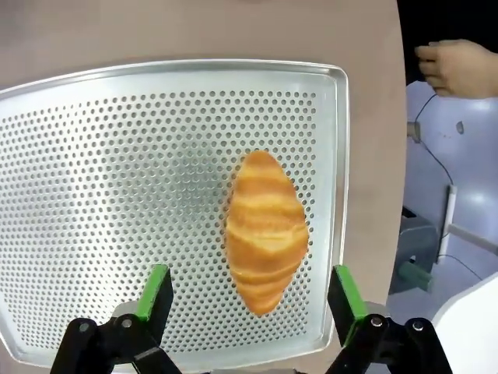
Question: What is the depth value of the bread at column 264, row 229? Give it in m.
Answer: roughly 0.205 metres

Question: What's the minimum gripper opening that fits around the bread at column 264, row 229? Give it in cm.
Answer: roughly 6.7 centimetres

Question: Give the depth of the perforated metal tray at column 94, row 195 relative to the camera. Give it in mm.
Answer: roughly 217 millimetres

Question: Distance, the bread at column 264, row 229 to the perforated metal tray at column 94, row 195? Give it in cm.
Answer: roughly 14.7 centimetres

